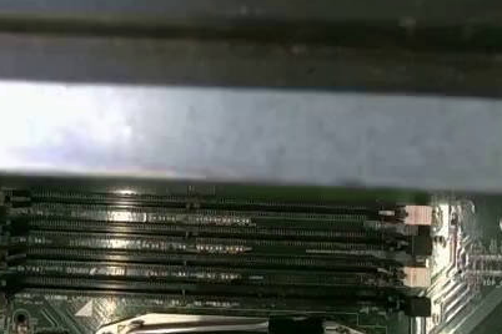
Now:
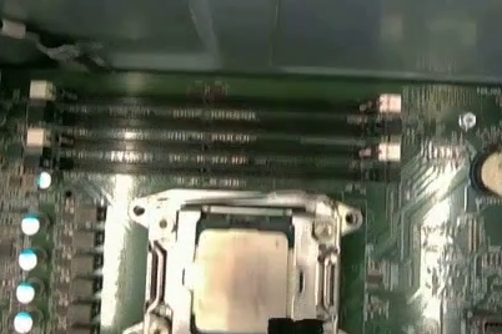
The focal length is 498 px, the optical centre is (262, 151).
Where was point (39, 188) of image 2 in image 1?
out of view
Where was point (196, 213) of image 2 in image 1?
out of view
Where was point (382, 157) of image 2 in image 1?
[407, 281]
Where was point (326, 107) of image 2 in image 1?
[337, 211]
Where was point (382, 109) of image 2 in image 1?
[408, 220]
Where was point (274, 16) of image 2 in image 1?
hidden
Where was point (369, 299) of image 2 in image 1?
out of view
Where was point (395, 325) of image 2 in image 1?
out of view
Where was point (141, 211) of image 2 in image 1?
out of view
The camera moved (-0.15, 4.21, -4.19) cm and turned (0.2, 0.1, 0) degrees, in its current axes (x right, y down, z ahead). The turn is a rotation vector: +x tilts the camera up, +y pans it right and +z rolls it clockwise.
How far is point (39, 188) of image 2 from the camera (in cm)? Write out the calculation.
Same point in image 1: out of view, so can't triangulate
Estimated depth ~ 21.9 cm
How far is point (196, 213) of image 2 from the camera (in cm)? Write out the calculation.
Same point in image 1: out of view, so can't triangulate
Estimated depth ~ 21.3 cm
